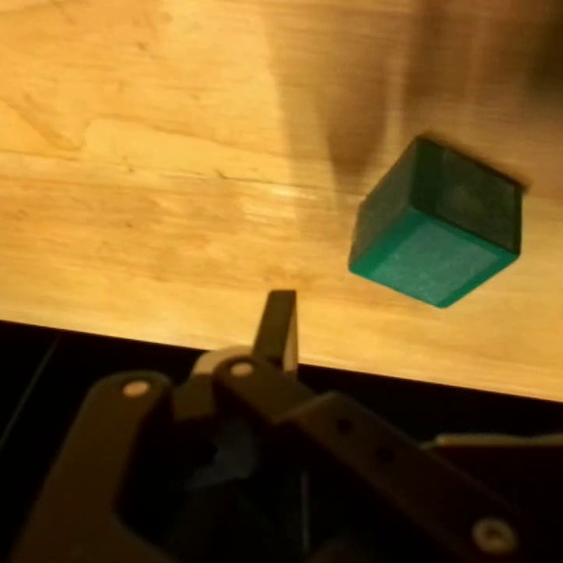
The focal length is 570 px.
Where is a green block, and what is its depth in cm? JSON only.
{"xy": [435, 227], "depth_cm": 15.6}
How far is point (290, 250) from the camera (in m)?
0.227
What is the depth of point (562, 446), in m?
0.095
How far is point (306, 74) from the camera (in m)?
0.157
